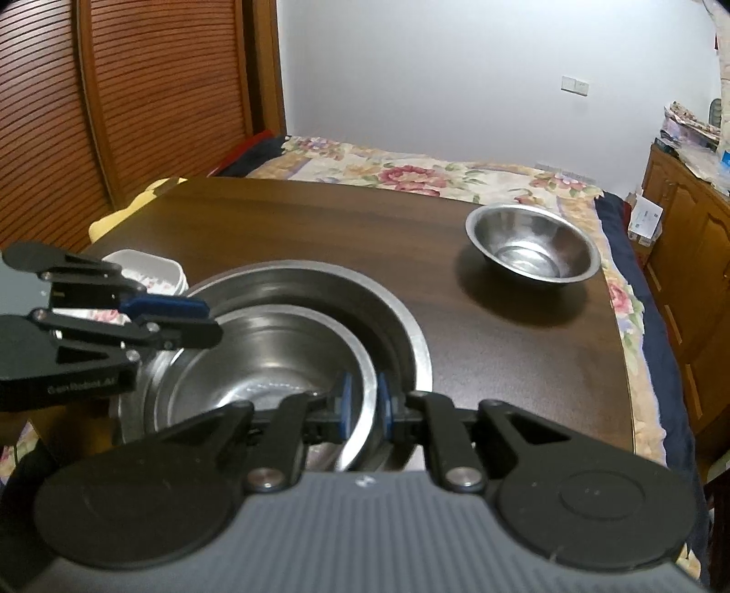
Query: In terms of distance from the camera, does the surface at 483,43 exceed the surface at 382,270?
Result: yes
Query: Depth-wise, the surface at 217,301 or the surface at 609,88: which comes first?
Result: the surface at 217,301
Query: Judging from the image, how far is the surface at 578,162 from the dark wooden table at 283,228? Don't guess: give "None" if it isn't shown.
Result: 2.108 metres
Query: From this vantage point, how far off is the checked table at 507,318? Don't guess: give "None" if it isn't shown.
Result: None
